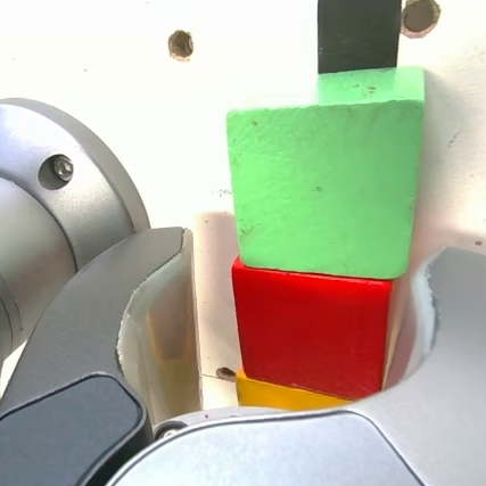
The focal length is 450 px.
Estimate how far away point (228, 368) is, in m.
0.201
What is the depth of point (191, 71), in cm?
13.7
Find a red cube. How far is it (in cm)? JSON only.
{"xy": [312, 323], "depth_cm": 11.7}
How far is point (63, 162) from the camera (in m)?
0.162
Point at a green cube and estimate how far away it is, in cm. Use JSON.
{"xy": [328, 175], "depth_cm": 9.7}
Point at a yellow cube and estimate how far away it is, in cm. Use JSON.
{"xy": [289, 395], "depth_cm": 13.2}
